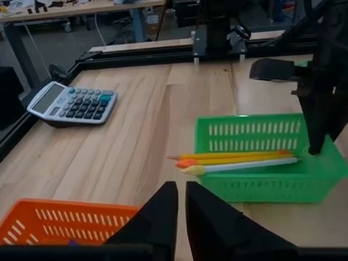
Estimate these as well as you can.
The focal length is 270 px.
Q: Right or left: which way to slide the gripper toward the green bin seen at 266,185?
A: My answer: right.
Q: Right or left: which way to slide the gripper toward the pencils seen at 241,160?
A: My answer: right.
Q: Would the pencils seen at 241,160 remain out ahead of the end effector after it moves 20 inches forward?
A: no
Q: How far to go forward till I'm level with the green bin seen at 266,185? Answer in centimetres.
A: Something like 14.6 centimetres.
